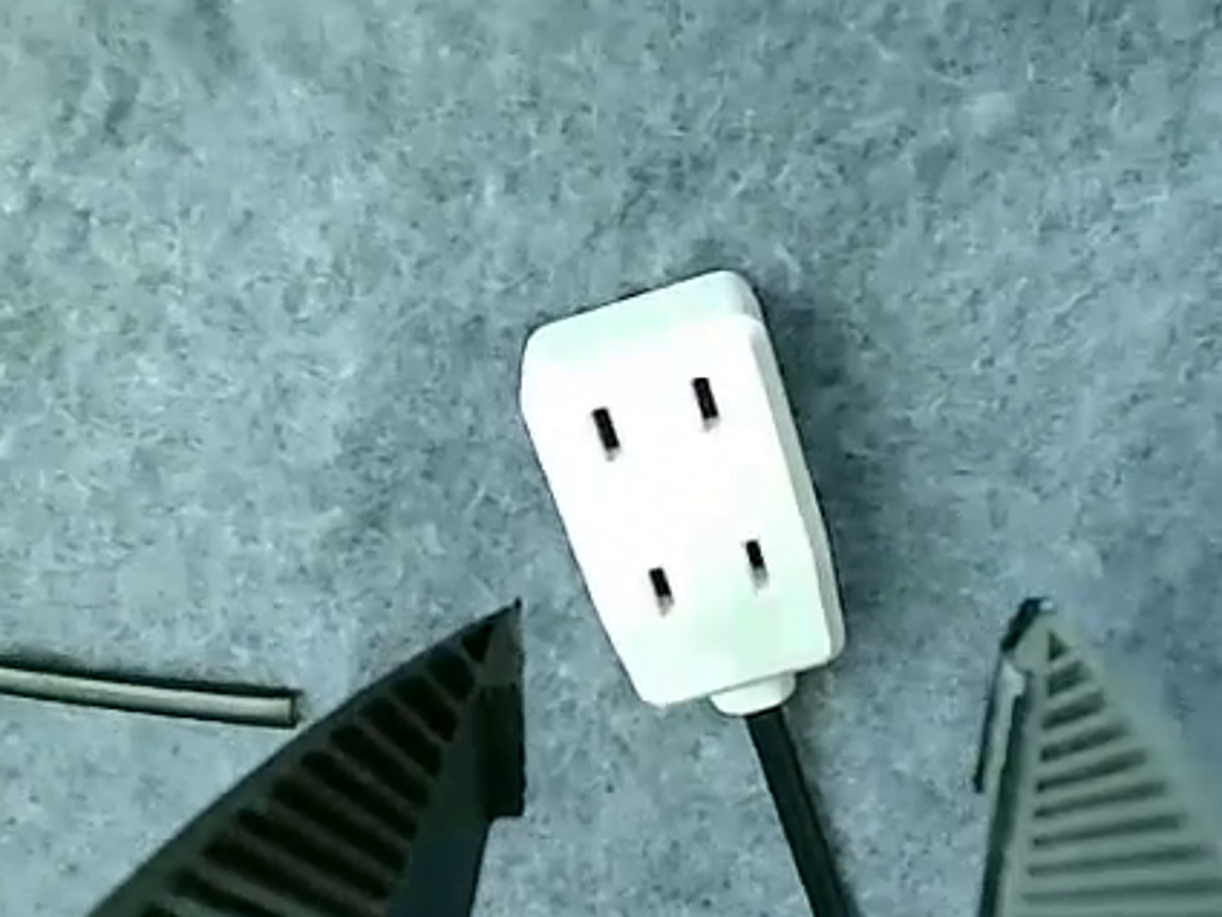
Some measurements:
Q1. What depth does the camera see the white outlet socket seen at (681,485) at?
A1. 0.151 m

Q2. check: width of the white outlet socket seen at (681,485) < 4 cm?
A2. yes

